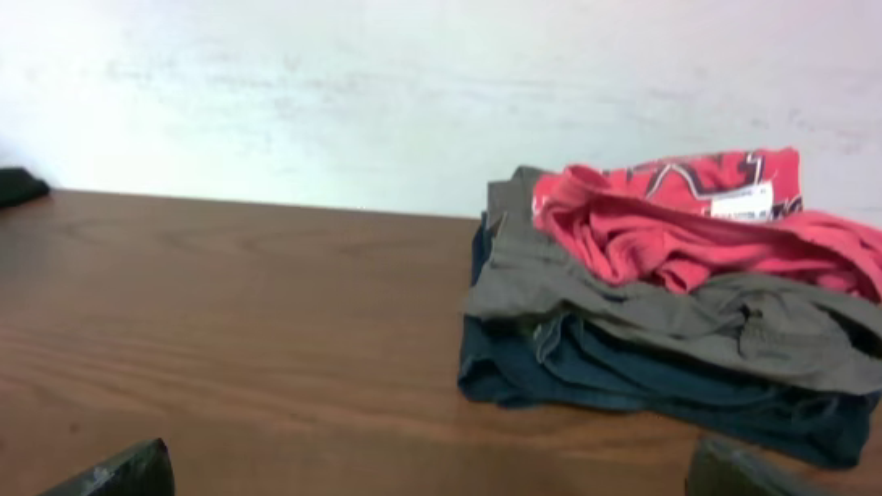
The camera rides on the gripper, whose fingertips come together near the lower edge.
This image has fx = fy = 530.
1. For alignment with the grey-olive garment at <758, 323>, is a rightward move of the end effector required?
yes
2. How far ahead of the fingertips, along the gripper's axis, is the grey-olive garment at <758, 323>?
190 mm
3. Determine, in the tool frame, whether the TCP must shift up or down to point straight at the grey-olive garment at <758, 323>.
down
